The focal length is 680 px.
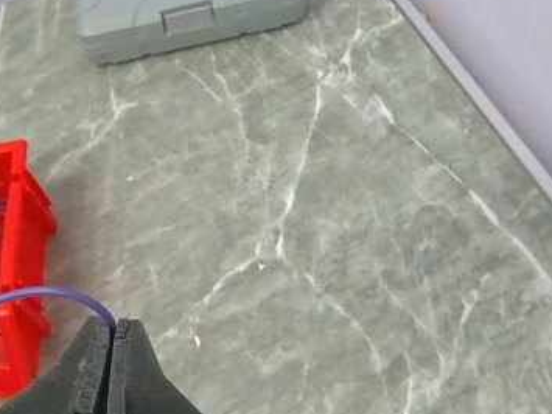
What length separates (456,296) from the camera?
0.478m

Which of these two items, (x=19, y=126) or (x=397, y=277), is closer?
(x=397, y=277)

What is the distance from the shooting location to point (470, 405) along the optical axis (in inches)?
17.33

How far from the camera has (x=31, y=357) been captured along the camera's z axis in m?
0.445

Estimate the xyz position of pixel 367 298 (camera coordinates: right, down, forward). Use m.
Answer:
(0.060, 0.063, 0.481)

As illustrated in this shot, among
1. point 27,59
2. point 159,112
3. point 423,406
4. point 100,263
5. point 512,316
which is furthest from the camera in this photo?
point 27,59

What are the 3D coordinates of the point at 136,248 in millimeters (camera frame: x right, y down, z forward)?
(-108, 32, 511)

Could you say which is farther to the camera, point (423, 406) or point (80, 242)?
point (80, 242)

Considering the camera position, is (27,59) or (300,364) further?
(27,59)

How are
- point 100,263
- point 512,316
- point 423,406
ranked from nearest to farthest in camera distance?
1. point 423,406
2. point 512,316
3. point 100,263

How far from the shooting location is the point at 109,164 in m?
0.554

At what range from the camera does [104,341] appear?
0.121 meters

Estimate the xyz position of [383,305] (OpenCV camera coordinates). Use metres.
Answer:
(0.070, 0.067, 0.477)

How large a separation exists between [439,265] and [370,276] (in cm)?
4.6

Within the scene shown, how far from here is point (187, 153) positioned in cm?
55.4

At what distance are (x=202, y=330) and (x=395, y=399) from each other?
13.4 cm

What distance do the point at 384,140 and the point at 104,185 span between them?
0.223 meters

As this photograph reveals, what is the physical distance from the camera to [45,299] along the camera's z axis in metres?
0.492

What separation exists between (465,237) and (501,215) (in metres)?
0.030

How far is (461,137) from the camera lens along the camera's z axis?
54.3cm

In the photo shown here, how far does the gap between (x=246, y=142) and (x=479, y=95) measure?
18.2cm

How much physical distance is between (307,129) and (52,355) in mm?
266

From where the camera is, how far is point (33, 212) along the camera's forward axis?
47.8 centimetres
